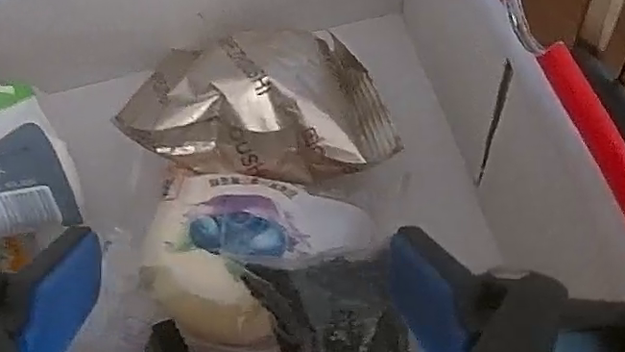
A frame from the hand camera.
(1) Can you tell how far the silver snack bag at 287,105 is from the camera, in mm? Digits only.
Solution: 247
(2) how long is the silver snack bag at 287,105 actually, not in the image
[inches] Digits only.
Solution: 3.8
